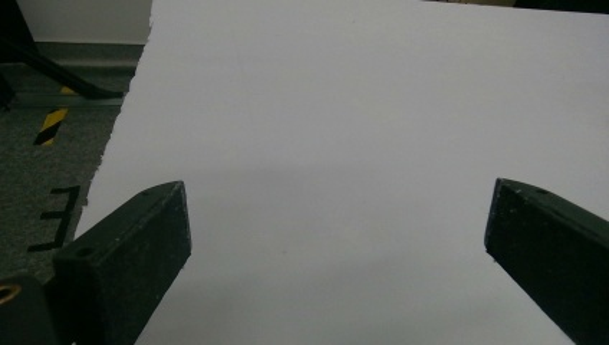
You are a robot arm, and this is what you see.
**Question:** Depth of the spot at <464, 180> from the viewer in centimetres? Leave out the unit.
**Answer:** 22.2

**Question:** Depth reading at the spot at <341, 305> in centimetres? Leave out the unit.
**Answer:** 15.3

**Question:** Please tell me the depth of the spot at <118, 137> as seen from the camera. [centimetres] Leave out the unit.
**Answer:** 20.7

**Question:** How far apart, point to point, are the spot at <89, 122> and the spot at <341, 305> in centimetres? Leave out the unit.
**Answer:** 140.3

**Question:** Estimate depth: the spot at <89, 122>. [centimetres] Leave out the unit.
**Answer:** 122.3

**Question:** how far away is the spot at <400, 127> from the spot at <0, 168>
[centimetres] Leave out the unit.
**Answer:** 132.8

